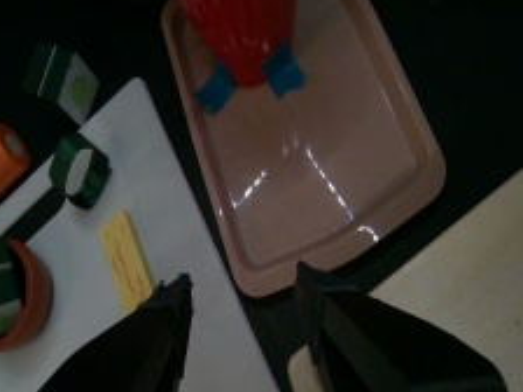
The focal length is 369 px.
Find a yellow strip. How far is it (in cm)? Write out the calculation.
Position in the image: (127, 260)
Edge pixels: (110, 266), (144, 255)
Span in pixels = sqrt((144 - 110)^2 + (266 - 255)^2) = 36 px
Real span: about 2.8 cm
Distance = focal length * real span / span in pixels = 369 * 2.8 / 36 = 28.7 cm
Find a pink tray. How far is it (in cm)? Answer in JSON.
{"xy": [370, 166], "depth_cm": 24.9}
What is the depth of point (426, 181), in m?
0.231
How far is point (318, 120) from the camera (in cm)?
26.7
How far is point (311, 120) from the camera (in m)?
0.269
